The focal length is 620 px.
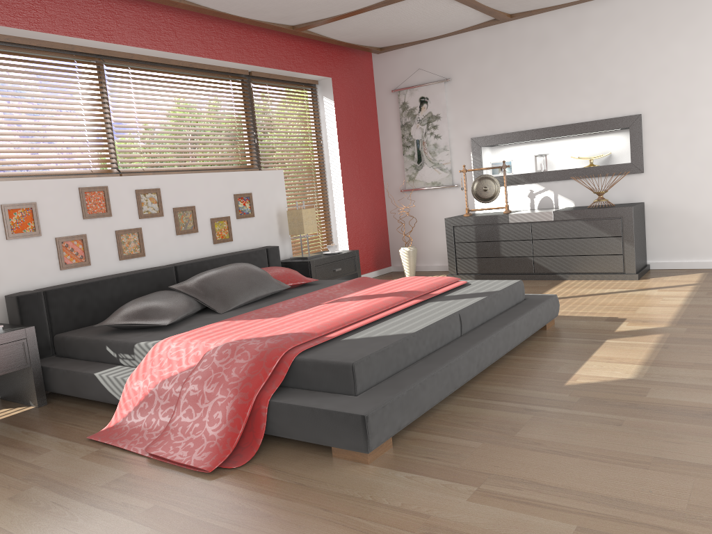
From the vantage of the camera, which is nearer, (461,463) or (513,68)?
(461,463)

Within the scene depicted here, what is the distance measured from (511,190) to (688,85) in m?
1.74

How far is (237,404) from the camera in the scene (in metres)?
2.36

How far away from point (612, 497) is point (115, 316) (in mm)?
2646

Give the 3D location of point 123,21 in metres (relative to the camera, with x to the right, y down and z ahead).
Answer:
(-1.60, -1.69, 4.25)

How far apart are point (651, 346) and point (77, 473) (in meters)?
2.75

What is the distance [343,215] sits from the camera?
637cm

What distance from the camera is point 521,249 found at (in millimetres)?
5602

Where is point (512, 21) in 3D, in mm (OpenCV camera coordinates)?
(1494, -2342, 5876)

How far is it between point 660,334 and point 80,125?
386 cm

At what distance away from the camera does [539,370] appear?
2994 millimetres

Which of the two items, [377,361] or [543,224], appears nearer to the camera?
[377,361]

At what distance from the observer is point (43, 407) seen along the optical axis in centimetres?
320

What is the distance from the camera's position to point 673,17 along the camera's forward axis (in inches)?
202

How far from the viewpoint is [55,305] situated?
3537mm

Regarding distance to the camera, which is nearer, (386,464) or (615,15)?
(386,464)

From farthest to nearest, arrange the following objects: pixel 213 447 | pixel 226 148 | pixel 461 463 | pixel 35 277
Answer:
1. pixel 226 148
2. pixel 35 277
3. pixel 213 447
4. pixel 461 463

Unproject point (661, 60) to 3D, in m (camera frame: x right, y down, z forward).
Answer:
(2.59, -1.75, 5.23)

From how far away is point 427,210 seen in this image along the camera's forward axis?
6.71 meters

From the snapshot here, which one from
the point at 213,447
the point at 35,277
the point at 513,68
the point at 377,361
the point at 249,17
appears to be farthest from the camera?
the point at 513,68

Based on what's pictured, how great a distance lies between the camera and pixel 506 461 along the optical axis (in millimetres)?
2071

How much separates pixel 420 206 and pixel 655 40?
269 centimetres

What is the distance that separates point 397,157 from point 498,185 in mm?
1362
